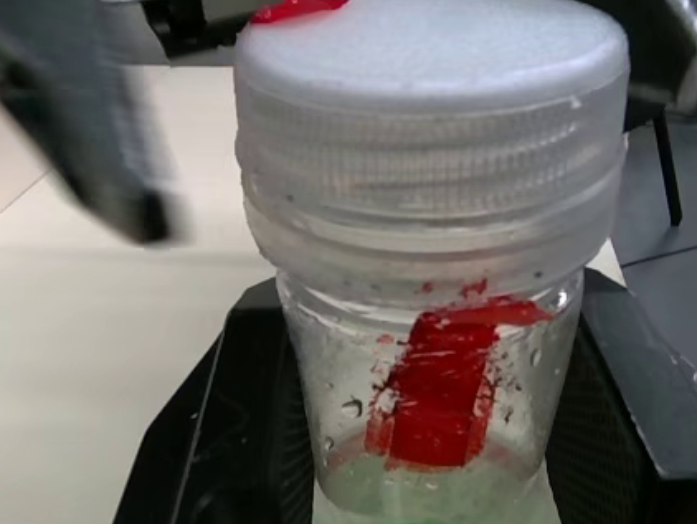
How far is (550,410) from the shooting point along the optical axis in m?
0.07

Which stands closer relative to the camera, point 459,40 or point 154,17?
point 459,40

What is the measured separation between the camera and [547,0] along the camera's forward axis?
0.06 m

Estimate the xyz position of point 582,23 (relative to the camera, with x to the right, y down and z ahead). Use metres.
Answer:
(0.022, -0.023, 0.060)

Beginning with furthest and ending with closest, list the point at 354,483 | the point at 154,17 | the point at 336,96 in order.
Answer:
the point at 154,17, the point at 354,483, the point at 336,96

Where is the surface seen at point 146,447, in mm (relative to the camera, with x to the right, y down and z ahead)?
(-19, 17, 62)

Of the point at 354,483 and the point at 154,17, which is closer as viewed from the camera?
the point at 354,483

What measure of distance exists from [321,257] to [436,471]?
30mm

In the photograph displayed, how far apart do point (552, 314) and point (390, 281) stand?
0.02 meters

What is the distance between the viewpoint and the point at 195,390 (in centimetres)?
6.5

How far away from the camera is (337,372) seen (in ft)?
0.21

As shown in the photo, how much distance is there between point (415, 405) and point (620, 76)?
36 millimetres

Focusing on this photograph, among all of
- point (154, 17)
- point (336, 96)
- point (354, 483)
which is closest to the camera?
point (336, 96)

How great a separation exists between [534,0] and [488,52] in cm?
1.4

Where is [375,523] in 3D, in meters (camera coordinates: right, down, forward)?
(0.003, 0.032, 0.082)

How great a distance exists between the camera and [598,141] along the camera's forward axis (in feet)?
0.18

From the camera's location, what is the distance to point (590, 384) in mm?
65

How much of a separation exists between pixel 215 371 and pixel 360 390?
1.5 cm

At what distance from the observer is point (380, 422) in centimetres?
6.6

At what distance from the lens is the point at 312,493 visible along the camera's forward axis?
7.4 centimetres

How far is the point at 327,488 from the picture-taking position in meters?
0.08
